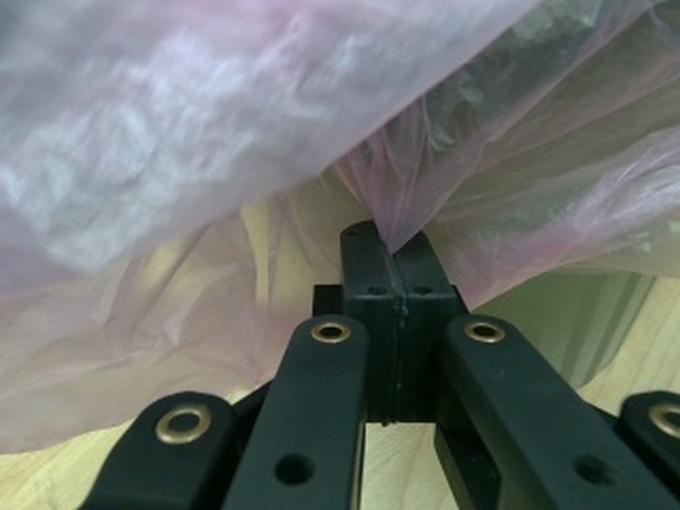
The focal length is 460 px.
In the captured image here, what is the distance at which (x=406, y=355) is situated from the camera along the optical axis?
0.09 meters

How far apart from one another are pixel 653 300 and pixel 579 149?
0.15m

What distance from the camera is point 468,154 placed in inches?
4.35

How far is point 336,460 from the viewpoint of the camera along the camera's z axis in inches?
2.03

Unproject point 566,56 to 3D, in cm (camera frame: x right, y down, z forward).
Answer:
(4.8, -4.2, 9.7)

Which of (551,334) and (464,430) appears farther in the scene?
(551,334)

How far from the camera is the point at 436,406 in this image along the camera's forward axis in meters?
0.09

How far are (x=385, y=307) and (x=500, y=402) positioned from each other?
29mm

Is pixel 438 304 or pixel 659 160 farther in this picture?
pixel 659 160

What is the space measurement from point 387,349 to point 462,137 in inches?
2.15

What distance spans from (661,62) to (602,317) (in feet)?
0.54

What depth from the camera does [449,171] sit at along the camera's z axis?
0.11 meters

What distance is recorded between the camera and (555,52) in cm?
9.8

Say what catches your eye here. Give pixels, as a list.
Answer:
- bag [156,160]

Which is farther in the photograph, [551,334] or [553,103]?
[551,334]

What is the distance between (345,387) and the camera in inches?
2.52

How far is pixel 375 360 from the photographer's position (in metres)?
0.09

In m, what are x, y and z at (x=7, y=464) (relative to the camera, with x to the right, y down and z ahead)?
(-0.201, 0.127, 0.277)
